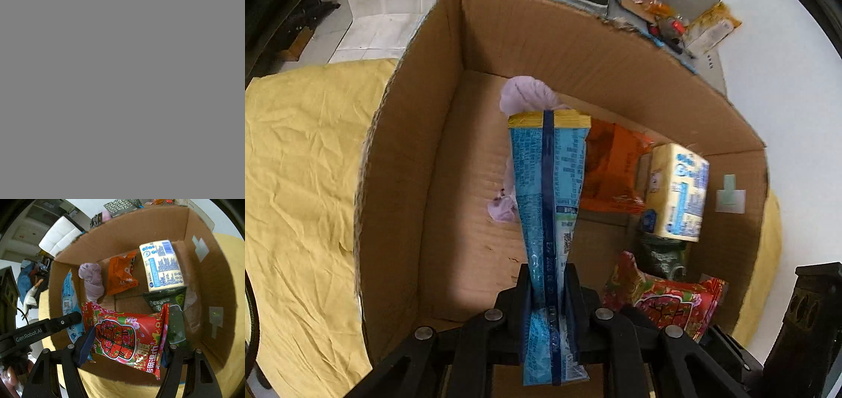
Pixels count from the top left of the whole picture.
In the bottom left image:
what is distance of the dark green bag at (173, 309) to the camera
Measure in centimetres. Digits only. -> 11.2
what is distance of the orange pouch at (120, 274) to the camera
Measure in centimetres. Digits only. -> 15.1
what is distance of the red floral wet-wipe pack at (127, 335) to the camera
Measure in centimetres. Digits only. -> 8.8
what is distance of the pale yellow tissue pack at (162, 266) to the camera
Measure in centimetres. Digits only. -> 11.3
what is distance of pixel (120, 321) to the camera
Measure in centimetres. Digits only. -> 9.2
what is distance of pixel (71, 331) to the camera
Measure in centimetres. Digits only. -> 11.5
